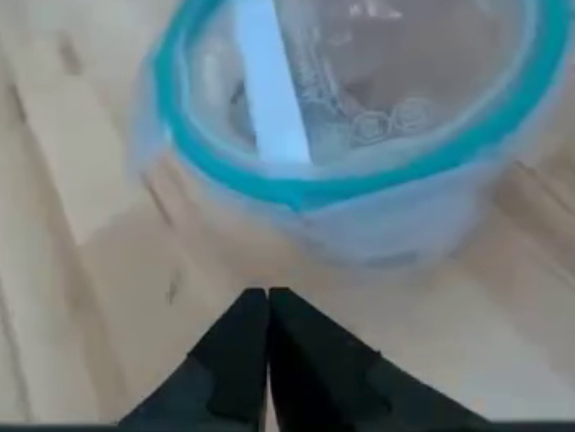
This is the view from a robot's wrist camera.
Which would the camera see as farther away: point 490,304 or point 196,254?
point 196,254

Depth estimate for point 226,319, please.
~8.9cm

Which object lies further away from the lens, point 470,198 or point 252,383?
point 470,198

How much is the distance from point 185,206 to point 196,254?
~2.7cm

Q: distance between point 470,198 and point 536,340?
~5.7cm

